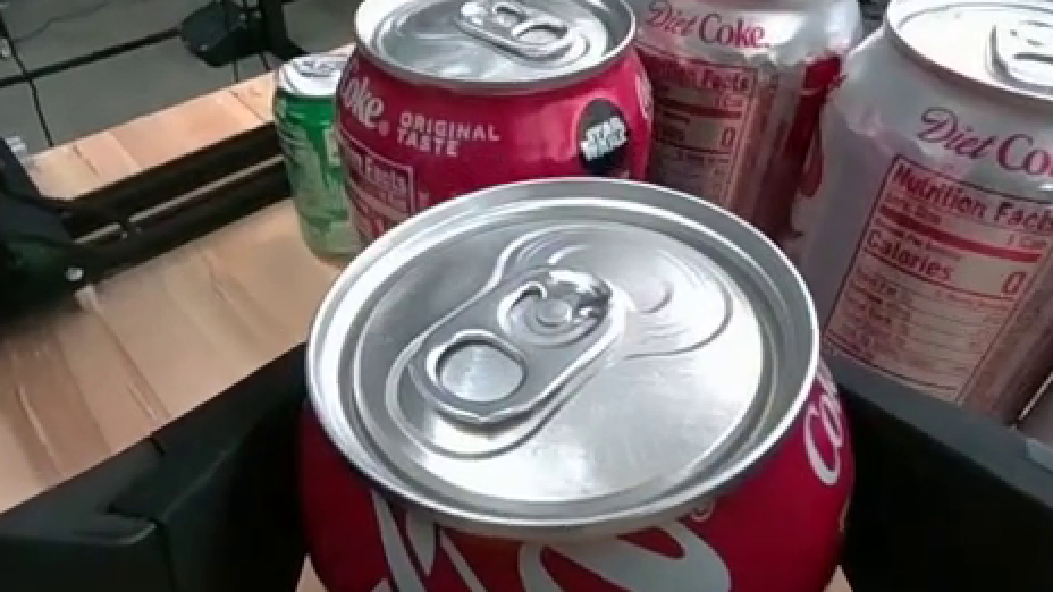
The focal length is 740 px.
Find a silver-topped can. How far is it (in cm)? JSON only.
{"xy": [307, 75], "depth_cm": 42.7}
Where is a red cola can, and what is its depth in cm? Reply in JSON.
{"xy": [575, 443], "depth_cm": 7.0}
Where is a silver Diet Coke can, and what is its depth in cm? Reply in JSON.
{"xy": [999, 178], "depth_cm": 12.5}
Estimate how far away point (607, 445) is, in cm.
7.0
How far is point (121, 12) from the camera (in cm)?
270.1
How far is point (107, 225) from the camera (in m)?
0.494
